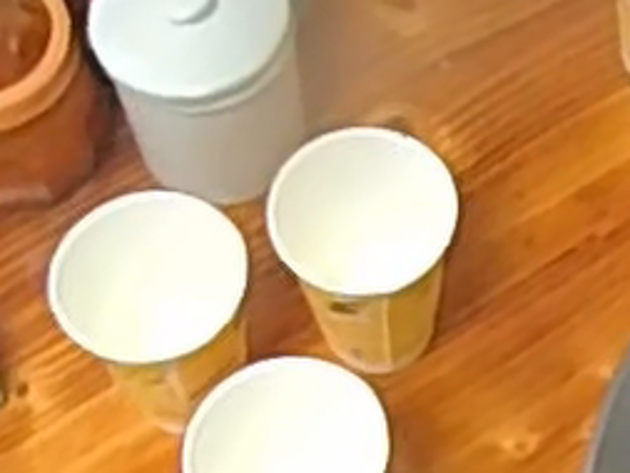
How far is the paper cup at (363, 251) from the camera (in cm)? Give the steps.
Endpoints: (367, 126), (367, 374)
True span ≈ 11.0 cm
Span in pixels = 374 - 126 = 248 px
Focal length ≈ 1690 px
Distance = focal length × true span / span in pixels = 1690 × 11.0 / 248 = 75.0 cm
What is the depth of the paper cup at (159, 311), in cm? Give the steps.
Endpoints: (86, 215), (239, 368)
True span ≈ 9.2 cm
Span in pixels = √((239 - 86)² + (368 - 215)²) = 216 px
Distance = focal length × true span / span in pixels = 1690 × 9.2 / 216 = 72.0 cm
